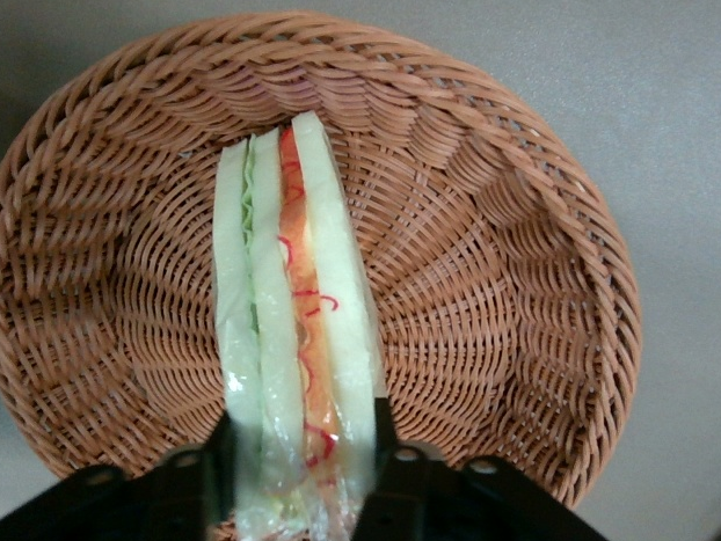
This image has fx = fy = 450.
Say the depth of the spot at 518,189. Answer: 170 mm
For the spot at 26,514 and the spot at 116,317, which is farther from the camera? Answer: the spot at 116,317
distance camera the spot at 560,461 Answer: 207 mm
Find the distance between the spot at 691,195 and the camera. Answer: 210 mm
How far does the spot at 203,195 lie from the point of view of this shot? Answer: 218 mm
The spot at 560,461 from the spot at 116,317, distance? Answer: 240 mm
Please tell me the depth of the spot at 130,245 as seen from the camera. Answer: 229 mm
